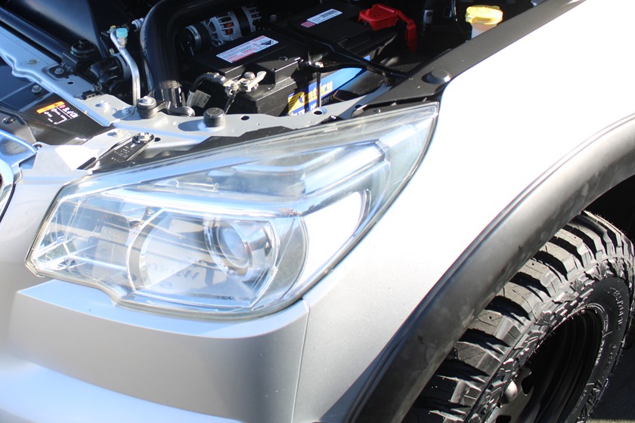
What distance is the spot at (498, 316) from the camera at?
a: 145cm
b: 101cm
c: 210cm
-> a
How far off is the black hose at (202, 9) from whoever took this picture?
a: 341cm
b: 183cm
c: 637cm
-> b
Estimate how far from the lens the headlight lens at (233, 218) is.
a: 60cm
b: 287cm
c: 27cm
d: 131cm
-> d
Distance between the black hose at (202, 9) and the headlight lens at (233, 218) please
a: 63cm
b: 45cm
-> a
Taking depth into account, what's the distance between the spot at (633, 222) and the spot at (341, 146)?
a: 79cm
b: 32cm
c: 50cm
d: 20cm
-> a
